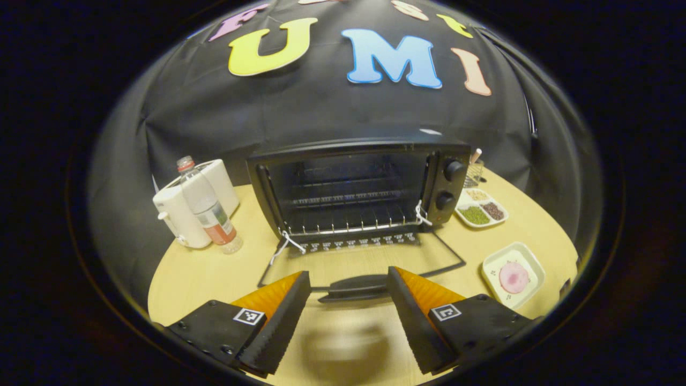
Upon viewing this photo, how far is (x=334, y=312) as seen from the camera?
0.164 m

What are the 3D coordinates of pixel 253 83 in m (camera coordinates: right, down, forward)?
(-0.276, -0.395, 0.367)

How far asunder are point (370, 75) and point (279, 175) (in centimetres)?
44.7

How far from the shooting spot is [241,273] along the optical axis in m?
0.224

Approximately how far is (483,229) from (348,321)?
0.967 ft

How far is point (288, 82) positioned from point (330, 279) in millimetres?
564

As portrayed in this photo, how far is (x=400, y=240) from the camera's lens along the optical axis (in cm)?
26.4

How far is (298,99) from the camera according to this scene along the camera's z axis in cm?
42.4

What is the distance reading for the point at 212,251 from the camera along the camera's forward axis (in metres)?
0.268

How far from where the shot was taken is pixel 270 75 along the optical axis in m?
0.362

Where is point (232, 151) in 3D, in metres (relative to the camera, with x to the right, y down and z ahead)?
(-0.375, -0.169, 0.481)

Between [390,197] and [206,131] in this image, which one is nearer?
[390,197]

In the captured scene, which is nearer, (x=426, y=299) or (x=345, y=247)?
(x=426, y=299)

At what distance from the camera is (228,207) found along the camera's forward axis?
1.209 feet

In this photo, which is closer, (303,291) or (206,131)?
(303,291)

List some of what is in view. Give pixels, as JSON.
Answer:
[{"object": "black electric oven", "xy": [354, 182]}, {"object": "white appliance", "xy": [177, 212]}, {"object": "square white plate", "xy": [530, 261]}, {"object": "clear bottle", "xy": [206, 207]}]

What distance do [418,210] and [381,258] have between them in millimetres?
101

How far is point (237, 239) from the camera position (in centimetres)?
27.3
